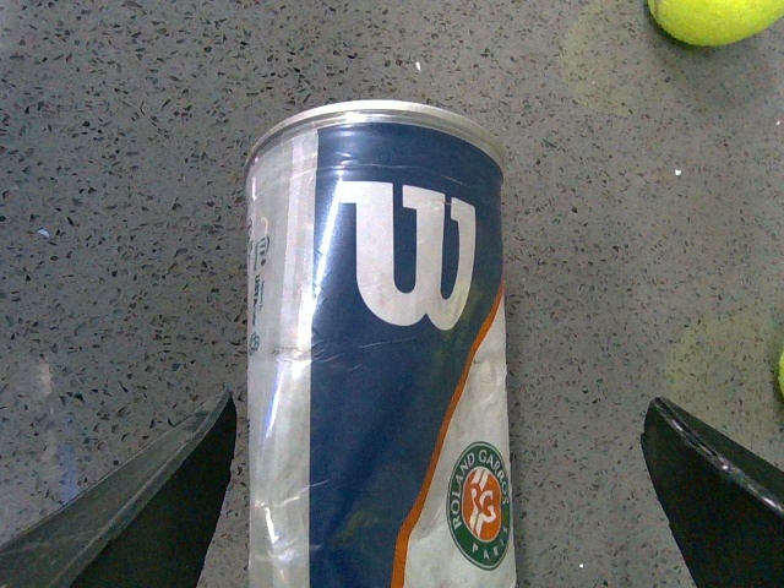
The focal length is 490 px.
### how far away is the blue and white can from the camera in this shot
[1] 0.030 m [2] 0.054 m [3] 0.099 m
3

